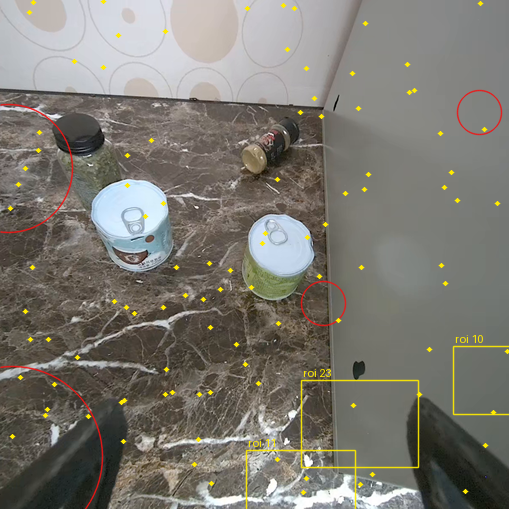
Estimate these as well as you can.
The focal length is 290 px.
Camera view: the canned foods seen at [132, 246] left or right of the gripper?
Left.
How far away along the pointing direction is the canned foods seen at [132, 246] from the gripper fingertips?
205 mm.
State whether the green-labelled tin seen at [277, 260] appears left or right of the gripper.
Right.
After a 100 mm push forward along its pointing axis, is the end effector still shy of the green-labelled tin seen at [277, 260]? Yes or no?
Yes.
